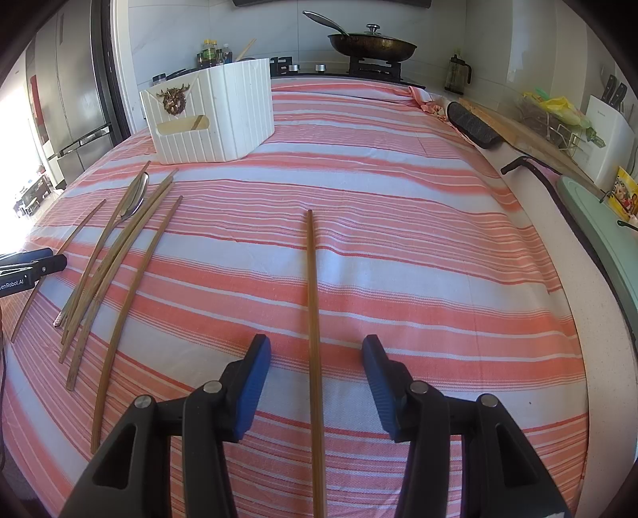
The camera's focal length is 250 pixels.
depth to pixel (331, 484) (inches): 3
line length pixel (400, 273) to pixel (331, 484) (inches): 5
estimated depth of pixel (145, 285) (inches): 6
pixel (400, 273) vs pixel (409, 180) farther: pixel (409, 180)
